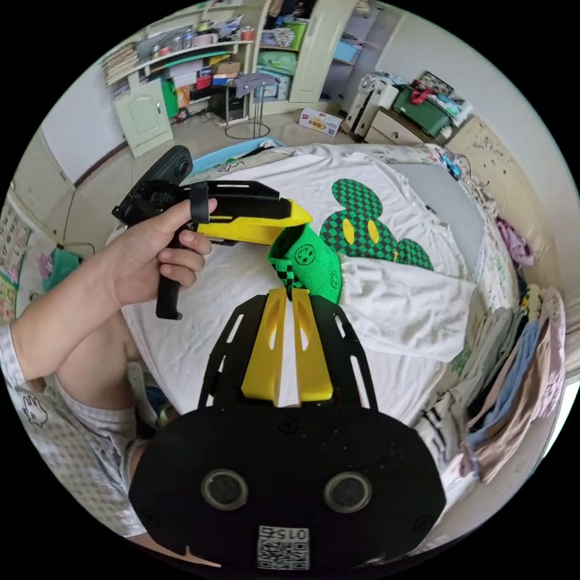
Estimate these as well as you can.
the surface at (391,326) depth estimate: 10 inches
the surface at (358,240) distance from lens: 12 inches
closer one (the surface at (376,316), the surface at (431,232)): The surface at (376,316)
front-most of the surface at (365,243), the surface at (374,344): The surface at (374,344)
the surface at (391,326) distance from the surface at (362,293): 3 inches
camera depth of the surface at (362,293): 11 inches
